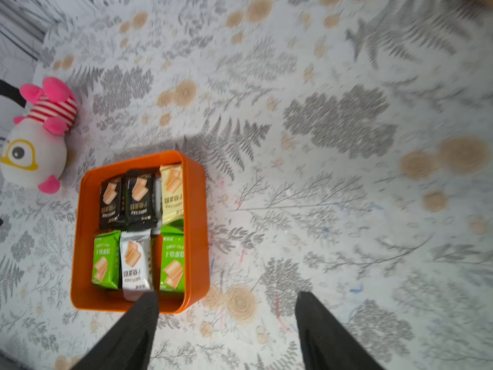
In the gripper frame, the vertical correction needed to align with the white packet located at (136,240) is 0.108 m down.
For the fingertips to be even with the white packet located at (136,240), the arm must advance 0.165 m.
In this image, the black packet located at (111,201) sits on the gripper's left.
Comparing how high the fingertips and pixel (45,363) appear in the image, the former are higher.
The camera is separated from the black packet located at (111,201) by 0.323 m.
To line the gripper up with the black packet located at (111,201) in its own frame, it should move 0.182 m to the left and 0.077 m down.
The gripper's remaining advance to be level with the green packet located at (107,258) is 0.162 m.
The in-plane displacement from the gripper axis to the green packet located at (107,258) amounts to 0.176 m to the left and 0.138 m down.
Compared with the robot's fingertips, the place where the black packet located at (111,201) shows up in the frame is higher.
